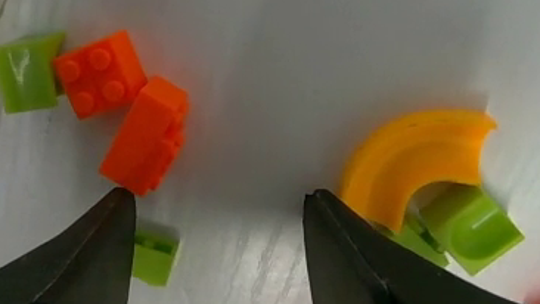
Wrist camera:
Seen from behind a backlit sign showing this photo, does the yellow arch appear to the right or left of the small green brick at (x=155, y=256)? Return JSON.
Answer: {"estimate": "left"}
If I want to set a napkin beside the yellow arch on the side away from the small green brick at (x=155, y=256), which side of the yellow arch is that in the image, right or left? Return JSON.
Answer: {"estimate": "right"}
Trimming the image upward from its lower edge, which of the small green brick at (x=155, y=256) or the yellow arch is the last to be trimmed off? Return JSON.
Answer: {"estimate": "the yellow arch"}
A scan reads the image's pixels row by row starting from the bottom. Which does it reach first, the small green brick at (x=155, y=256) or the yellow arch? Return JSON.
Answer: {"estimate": "the small green brick"}
